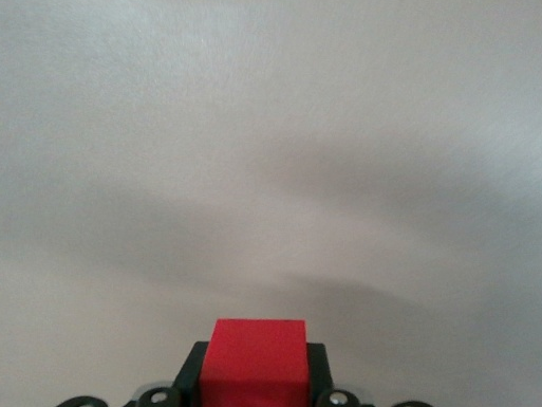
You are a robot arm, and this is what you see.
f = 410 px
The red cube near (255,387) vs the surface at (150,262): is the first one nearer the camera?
Yes.
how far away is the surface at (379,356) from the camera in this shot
24.2 cm.
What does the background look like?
It is a plain, pale grey surface with soft shadows.
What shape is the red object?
Block-like, with straight edges
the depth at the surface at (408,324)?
23.5 cm.
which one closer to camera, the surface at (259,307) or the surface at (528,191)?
The surface at (528,191).
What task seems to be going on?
Gripping or holding a red block
